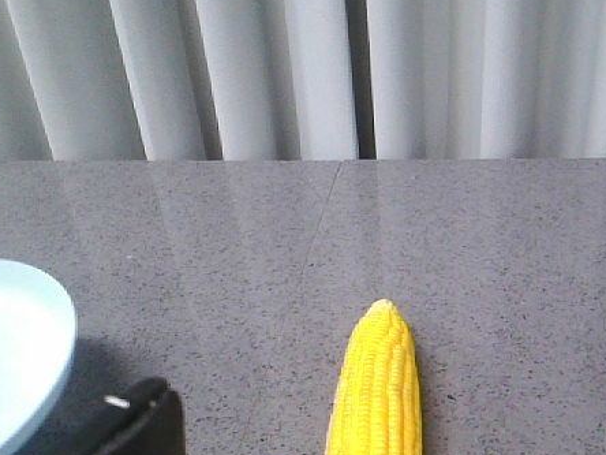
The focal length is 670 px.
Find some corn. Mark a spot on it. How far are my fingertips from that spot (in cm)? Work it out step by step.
Where the fingertips would meet: pixel (405, 421), depth ≈ 11.7 cm
Corn: pixel (373, 431), depth ≈ 34.0 cm
Ahead = object depth - fingertip depth = 34.0 - 11.7 = 22.3 cm
Right of the fingertips ≈ -1.1 cm
Down from the fingertips ≈ 6.6 cm
Distance = √(ahead² + right² + down²) = √(22.3² + (-1.1)² + 6.6²) = 23.3 cm
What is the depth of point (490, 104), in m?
0.698
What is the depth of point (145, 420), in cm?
10.0
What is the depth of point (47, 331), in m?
0.451
